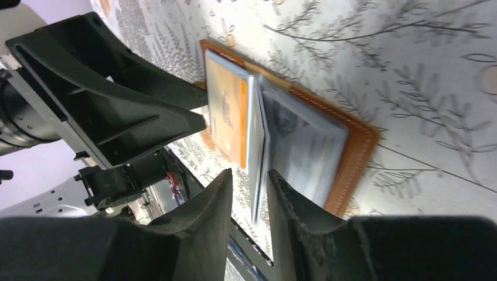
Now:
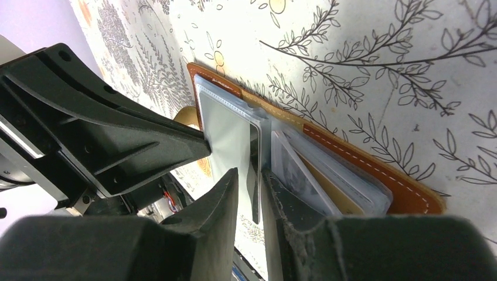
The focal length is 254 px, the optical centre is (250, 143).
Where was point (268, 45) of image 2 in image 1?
[270, 28]
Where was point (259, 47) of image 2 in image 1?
[263, 30]
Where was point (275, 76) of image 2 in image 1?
[274, 53]
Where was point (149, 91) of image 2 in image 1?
hidden
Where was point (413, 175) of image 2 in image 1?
[365, 118]
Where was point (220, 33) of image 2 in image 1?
[233, 19]
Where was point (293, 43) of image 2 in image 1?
[288, 26]
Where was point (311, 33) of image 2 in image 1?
[301, 18]
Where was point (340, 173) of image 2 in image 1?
[317, 121]
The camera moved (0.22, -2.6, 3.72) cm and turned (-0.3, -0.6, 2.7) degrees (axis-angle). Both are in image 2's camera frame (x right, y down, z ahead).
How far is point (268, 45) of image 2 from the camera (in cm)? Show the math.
In image 1: (270, 28)
Lens distortion: small
With the camera's turn undone = (270, 28) rotated by (0.3, 0.6, -2.7) degrees = (267, 25)
Disparity in y = 25 - 45 = -20 px
Pixels from centre = 25 - 143 = -118 px
Depth = (focal length * move down - pixels from centre * move ahead) / disparity = (254 * (-2.6) - (-118) * 3.72) / (-20) = (-660.4 - (-438.96)) / (-20) = -221.44 / (-20) = 11.1 cm
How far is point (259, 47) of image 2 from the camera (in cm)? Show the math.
In image 1: (263, 30)
Lens distortion: small
With the camera's turn undone = (263, 30) rotated by (0.3, 0.6, -2.7) degrees = (260, 28)
Disparity in y = 28 - 47 = -19 px
Pixels from centre = 28 - 143 = -115 px
Depth = (focal length * move down - pixels from centre * move ahead) / disparity = (254 * (-2.6) - (-115) * 3.72) / (-19) = (-660.4 - (-427.8)) / (-19) = -232.6 / (-19) = 12.2 cm
